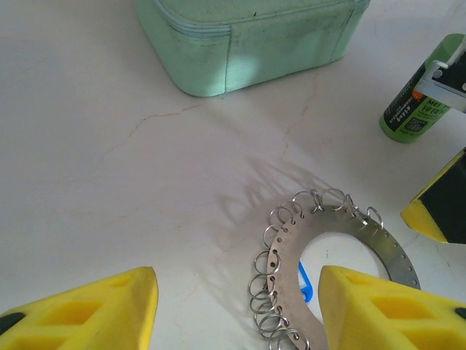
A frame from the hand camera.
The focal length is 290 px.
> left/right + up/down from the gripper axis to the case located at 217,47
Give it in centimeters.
It's 1.9 cm left and 6.3 cm up in the gripper's frame.
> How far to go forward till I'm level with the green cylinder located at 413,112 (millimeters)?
Approximately 228 mm.
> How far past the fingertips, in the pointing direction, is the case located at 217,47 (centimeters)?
The case located at 217,47 is 23.6 cm ahead.
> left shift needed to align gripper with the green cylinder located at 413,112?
No
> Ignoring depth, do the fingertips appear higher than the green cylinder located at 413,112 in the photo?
No.
